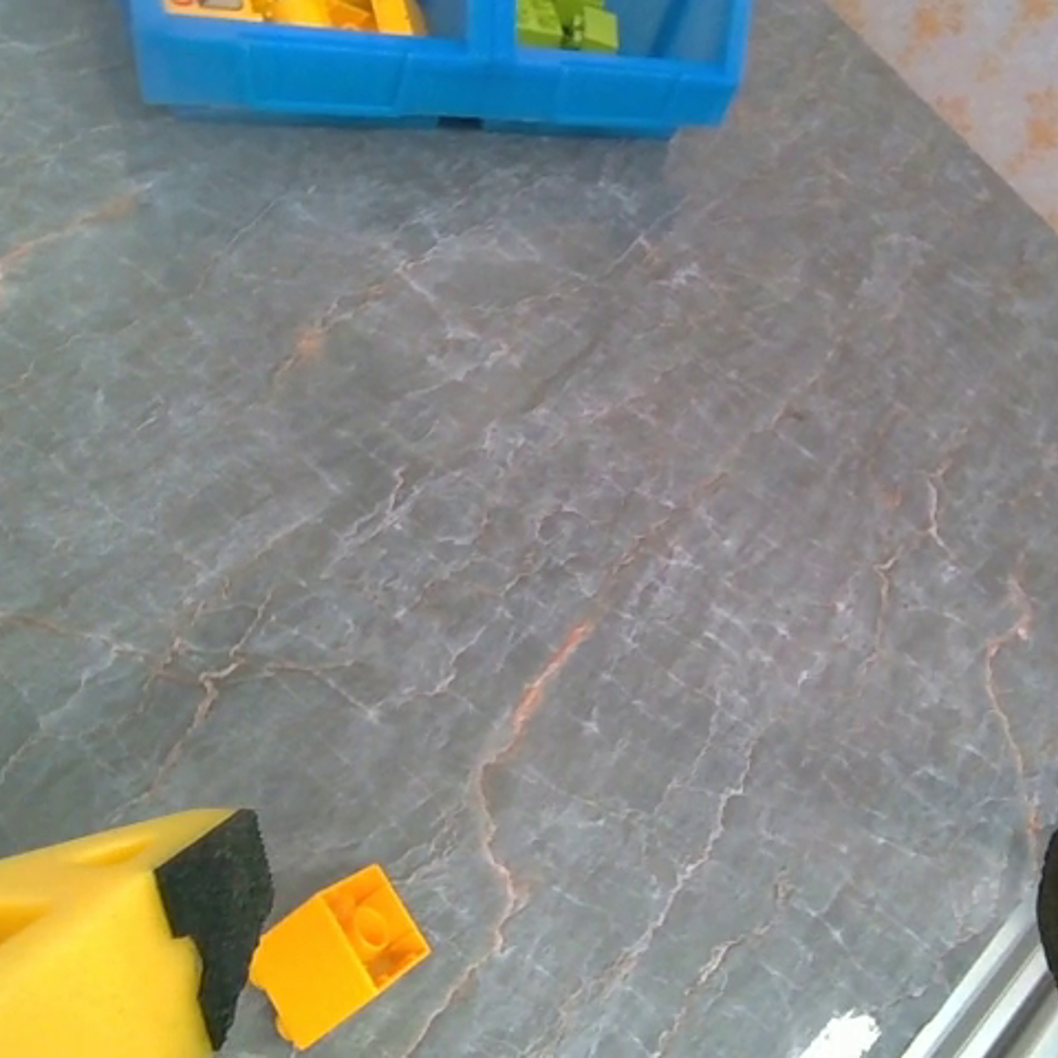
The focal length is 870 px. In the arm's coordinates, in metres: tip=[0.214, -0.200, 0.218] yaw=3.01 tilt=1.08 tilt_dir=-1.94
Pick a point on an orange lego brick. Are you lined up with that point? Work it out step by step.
Orange lego brick: pixel (353, 937)
Where the gripper would land if it went straight down: (393, 1007)
Gap right in the picture: about -0.016 m
Gap up in the picture: about 0.015 m
Picture right, in the arm's axes = (cos(yaw), sin(yaw)) = (cos(3.01), sin(3.01)) = (-0.991, 0.131)
Picture up, in the arm's axes = (-sin(yaw), cos(yaw)) = (-0.131, -0.991)
Move = gap right * picture right + gap up * picture up = -0.016 * (-0.991, 0.131) + 0.015 * (-0.131, -0.991) = (0.014, -0.017) m
Target = tip + move = (0.214, -0.200) + (0.014, -0.017) = (0.228, -0.217) m
Distance to move = sqrt(0.014^2 + (-0.017)^2) = 0.022 m
Lined up (within 0.02 m)? 0.022 >= 0.02, so no
